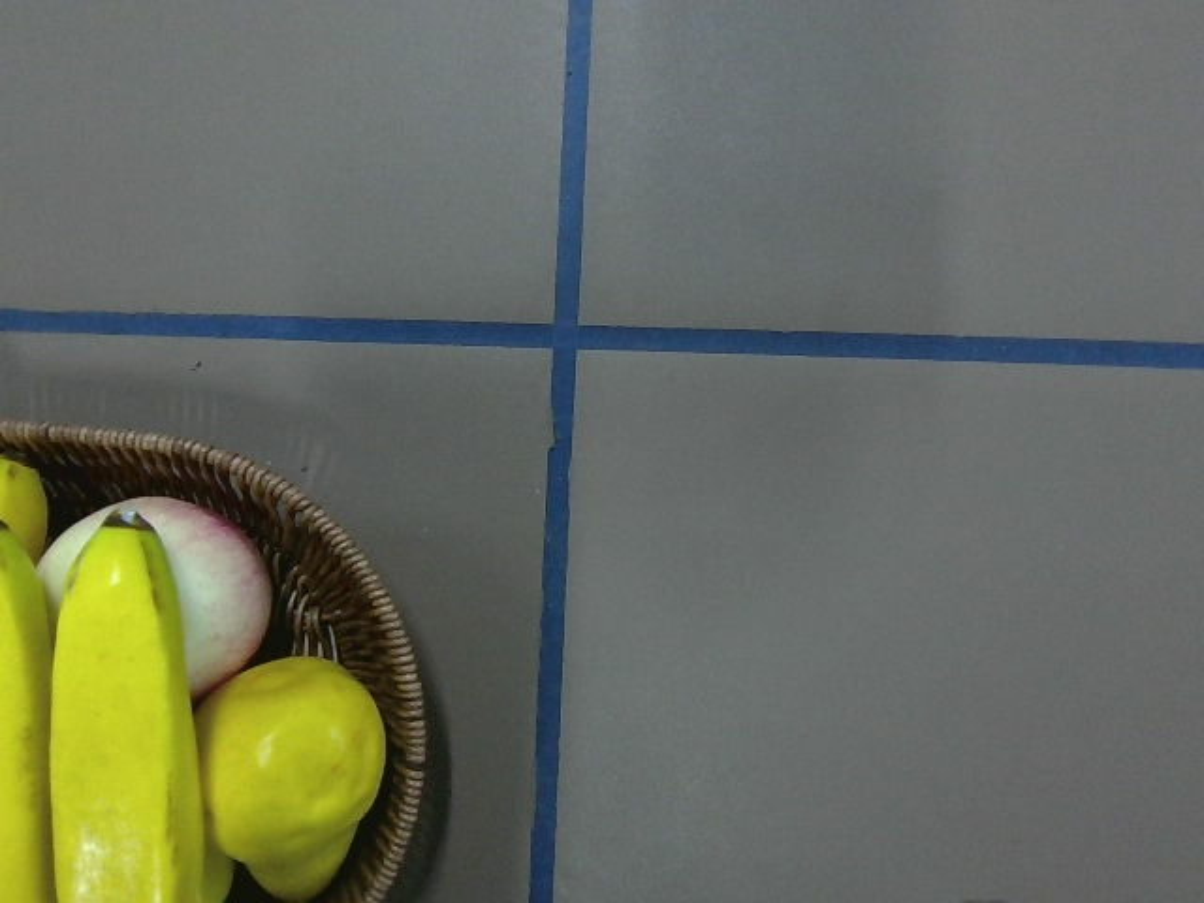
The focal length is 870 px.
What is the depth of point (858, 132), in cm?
35.1
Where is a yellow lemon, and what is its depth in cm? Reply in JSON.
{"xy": [286, 760], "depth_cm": 29.2}
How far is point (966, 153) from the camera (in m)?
0.35
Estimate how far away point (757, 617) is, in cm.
35.8
